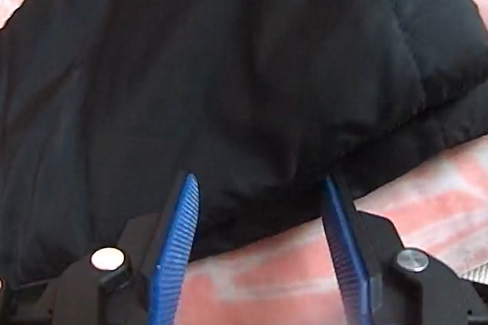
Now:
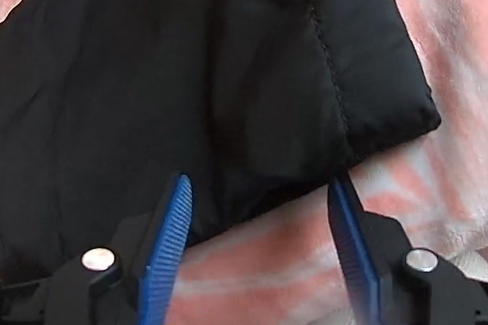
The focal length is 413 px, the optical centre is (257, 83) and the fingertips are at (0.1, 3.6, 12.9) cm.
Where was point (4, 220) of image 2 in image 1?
[20, 215]
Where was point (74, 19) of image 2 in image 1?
[97, 0]
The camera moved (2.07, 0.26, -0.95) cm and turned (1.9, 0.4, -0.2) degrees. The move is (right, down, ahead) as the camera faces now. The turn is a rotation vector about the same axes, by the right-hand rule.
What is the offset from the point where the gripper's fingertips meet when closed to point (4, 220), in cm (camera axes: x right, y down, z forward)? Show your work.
Match in image 1: (20, 215)
Lens distortion: too large to triangulate
Estimated depth ≈ 20.2 cm
Right of the camera ≈ -15.1 cm
Down from the camera ≈ 8.2 cm
Offset = (right, down, depth) - fingertips = (-15.1, 8.2, 20.2) - (0.1, 3.6, 12.9) = (-15.2, 4.6, 7.3) cm
Between the fingers? no
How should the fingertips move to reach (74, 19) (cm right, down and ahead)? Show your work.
Match in image 1: (97, 0)
Lens distortion: too large to triangulate
Estimated depth ≈ 21.4 cm
Right of the camera ≈ -10.3 cm
Down from the camera ≈ -3.6 cm
Offset = (right, down, depth) - fingertips = (-10.3, -3.6, 21.4) - (0.1, 3.6, 12.9) = (-10.4, -7.2, 8.5) cm
Between the fingers? no
